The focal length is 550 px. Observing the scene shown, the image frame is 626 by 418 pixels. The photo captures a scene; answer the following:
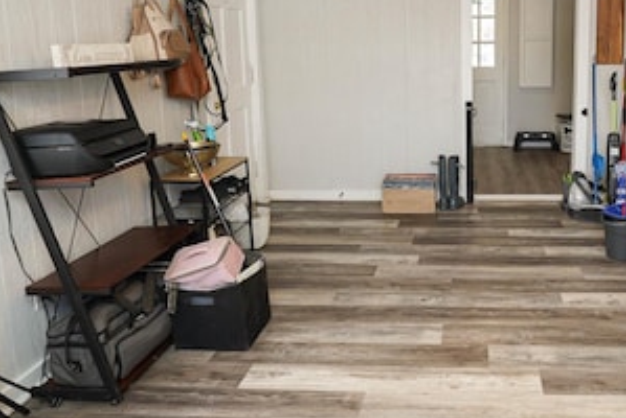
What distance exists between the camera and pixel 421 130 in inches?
186

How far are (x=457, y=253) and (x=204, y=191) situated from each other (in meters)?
1.65

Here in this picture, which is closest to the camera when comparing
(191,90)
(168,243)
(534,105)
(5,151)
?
(5,151)

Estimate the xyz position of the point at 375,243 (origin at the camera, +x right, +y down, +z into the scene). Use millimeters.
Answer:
(479, 236, 4014)

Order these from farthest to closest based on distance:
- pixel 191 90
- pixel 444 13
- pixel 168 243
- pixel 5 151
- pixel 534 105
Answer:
pixel 534 105 > pixel 444 13 > pixel 191 90 > pixel 168 243 > pixel 5 151

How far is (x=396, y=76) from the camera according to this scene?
4626 millimetres

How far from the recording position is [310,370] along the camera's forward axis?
8.61ft

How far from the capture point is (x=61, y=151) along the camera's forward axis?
233cm

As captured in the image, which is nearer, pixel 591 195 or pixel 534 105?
pixel 591 195

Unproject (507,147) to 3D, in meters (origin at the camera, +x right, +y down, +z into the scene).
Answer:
(2.56, -0.79, 6.80)

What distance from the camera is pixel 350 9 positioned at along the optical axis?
458cm

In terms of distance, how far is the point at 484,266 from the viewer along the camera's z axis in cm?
343

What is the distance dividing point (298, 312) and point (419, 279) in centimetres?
75

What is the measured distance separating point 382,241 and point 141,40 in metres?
2.03

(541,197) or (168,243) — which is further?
(541,197)

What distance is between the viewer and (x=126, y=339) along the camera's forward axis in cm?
266

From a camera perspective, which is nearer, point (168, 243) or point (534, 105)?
point (168, 243)

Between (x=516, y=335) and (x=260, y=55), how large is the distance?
3312 mm

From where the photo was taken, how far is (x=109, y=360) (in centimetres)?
259

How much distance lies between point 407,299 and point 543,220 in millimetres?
1657

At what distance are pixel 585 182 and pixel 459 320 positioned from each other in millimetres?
1973

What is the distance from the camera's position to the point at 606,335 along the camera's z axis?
98.8 inches

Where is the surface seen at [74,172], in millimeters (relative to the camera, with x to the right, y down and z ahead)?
(-858, -165, 2358)
